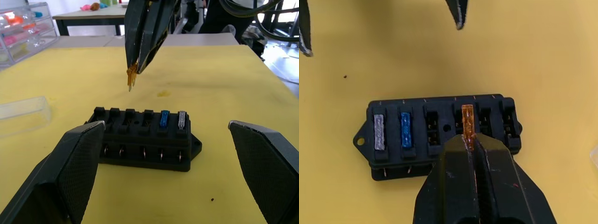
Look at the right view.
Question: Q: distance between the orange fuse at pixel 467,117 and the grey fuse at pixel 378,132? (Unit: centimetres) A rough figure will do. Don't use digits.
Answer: six centimetres

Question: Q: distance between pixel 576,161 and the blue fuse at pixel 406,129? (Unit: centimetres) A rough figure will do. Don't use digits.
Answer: thirteen centimetres

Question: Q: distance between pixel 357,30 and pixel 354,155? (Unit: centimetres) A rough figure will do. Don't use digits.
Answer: nine centimetres

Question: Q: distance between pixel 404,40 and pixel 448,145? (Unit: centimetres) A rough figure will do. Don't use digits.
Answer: thirteen centimetres

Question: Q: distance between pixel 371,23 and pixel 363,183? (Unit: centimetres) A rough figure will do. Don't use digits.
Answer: eleven centimetres

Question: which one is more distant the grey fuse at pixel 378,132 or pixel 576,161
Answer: pixel 576,161

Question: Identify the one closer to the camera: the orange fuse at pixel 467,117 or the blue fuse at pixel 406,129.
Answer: the orange fuse

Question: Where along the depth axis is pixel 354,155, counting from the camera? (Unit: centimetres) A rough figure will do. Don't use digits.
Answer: sixteen centimetres

